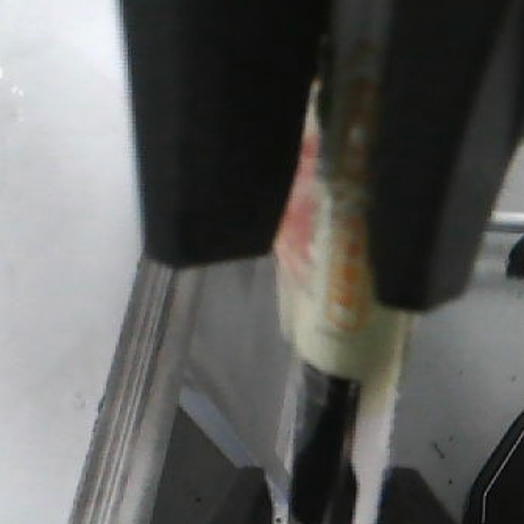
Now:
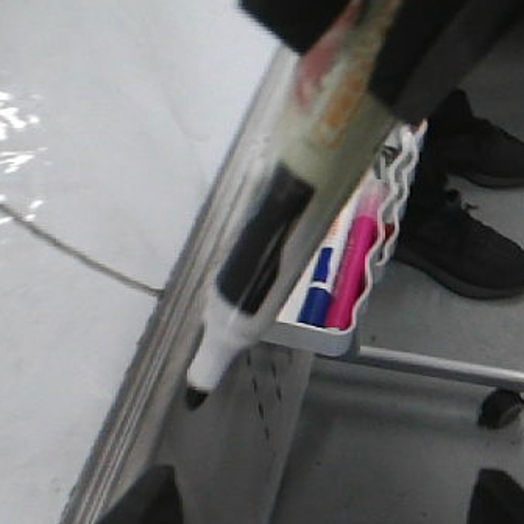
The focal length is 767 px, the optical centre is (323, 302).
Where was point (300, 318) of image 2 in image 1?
hidden
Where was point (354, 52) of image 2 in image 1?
moved
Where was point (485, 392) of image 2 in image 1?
[512, 240]
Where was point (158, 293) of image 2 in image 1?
hidden
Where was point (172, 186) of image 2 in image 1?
hidden
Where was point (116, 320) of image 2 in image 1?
[114, 206]
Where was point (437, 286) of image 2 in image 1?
hidden
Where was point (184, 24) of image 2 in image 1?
out of view
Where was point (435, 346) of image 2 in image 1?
hidden
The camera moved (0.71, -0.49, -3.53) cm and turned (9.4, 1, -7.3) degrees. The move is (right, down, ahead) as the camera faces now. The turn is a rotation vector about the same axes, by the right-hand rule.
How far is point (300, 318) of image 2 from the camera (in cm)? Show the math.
Match in image 1: hidden, so can't triangulate
Depth by eye ≈ 45.6 cm
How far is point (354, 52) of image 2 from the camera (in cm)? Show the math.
Match in image 1: it moved, so can't triangulate
Depth by eye ≈ 11.8 cm
